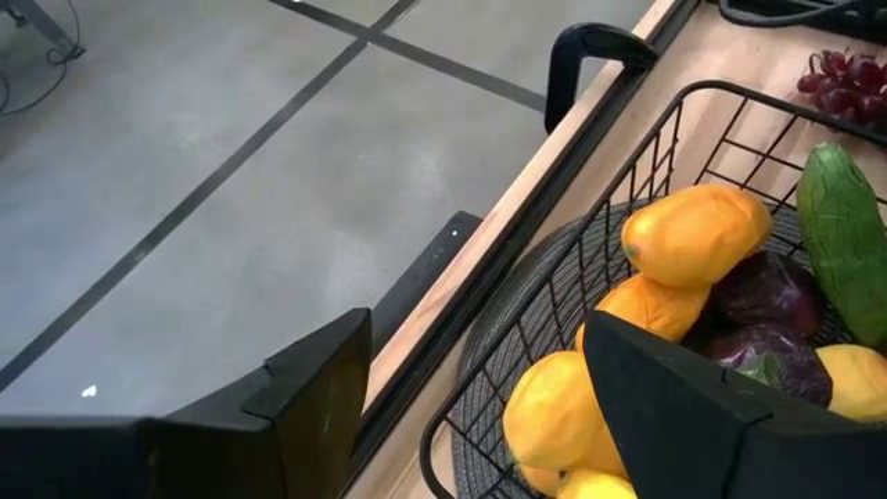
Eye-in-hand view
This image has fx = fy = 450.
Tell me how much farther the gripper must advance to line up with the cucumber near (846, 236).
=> 13.6 cm
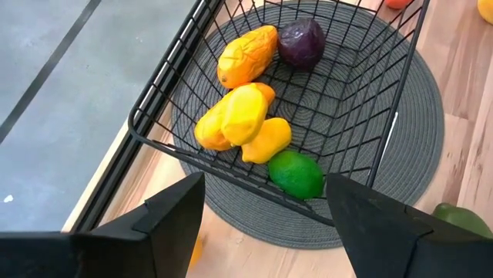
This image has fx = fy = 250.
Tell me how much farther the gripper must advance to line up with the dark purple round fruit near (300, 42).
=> 24.9 cm
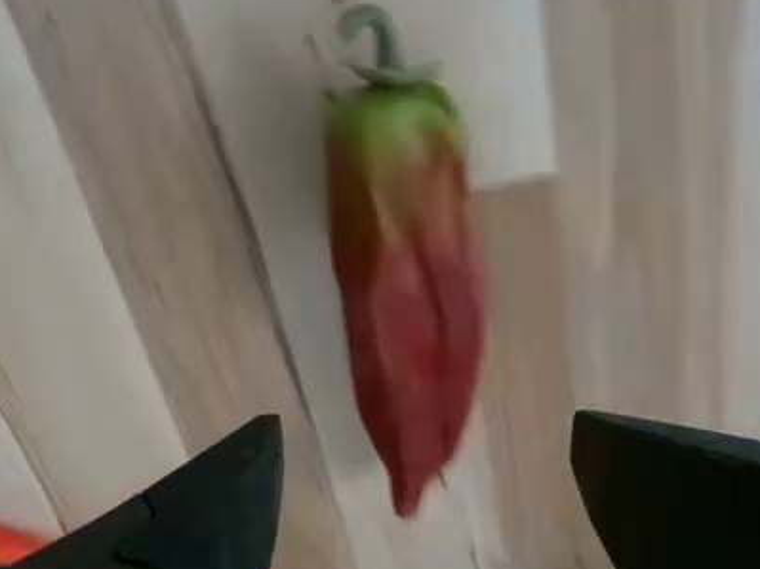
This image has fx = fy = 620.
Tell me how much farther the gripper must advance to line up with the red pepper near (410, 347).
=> 6.0 cm
